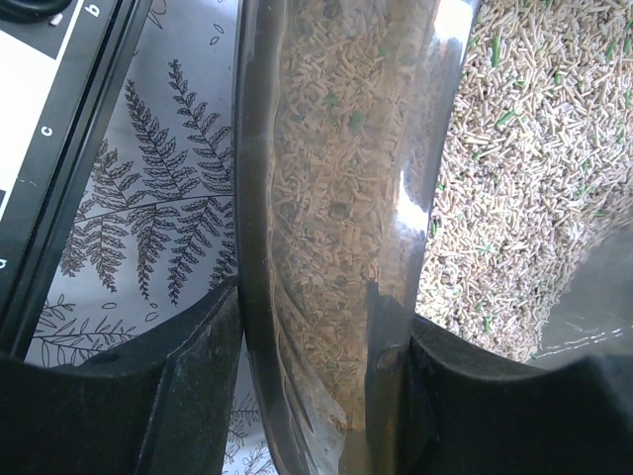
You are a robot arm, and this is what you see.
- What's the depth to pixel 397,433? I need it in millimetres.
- 90 millimetres
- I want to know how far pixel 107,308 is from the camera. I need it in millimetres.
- 135 millimetres
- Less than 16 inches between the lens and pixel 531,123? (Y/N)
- Y
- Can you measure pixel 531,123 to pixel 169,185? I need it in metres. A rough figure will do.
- 0.20 metres
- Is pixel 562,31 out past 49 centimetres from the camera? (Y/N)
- N
